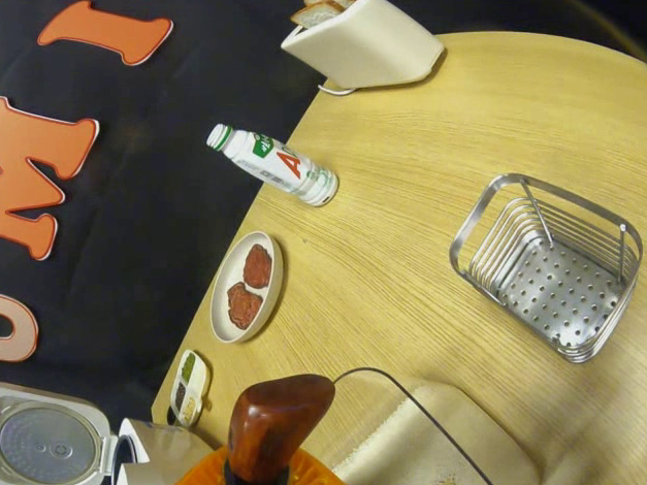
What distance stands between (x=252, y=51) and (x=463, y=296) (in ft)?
2.379

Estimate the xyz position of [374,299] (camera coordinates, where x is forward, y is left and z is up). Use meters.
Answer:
(0.341, -0.054, -0.066)

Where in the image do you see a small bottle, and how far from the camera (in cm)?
(276,166), 40.8 cm

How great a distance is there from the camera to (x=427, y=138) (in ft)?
1.221

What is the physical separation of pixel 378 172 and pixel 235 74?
1.559 feet

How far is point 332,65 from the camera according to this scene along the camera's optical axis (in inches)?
17.86

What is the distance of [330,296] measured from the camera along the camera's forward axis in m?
0.396

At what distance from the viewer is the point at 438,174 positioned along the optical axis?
0.341m

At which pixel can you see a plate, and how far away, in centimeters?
(247, 288), 55.3 centimeters

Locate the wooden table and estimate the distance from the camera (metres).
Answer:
(477,118), 0.321 metres

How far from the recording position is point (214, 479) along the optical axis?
0.084m

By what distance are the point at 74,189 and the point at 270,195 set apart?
423 mm

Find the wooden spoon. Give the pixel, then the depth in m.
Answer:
[276, 422], 0.083 m

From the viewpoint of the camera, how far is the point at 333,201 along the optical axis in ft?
1.551

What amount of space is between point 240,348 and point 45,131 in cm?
64.1

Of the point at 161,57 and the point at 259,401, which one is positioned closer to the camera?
the point at 259,401

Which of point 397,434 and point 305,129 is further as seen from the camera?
point 305,129

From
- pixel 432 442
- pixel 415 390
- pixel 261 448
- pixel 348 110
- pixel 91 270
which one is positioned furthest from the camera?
pixel 91 270

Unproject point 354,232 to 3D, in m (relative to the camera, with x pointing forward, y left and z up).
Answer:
(0.412, -0.039, 0.014)

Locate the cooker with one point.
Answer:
(152, 479)

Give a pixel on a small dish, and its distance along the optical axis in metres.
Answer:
(190, 386), 0.556 metres

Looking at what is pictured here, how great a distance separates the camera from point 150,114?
1.920 feet

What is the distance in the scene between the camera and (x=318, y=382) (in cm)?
10.1
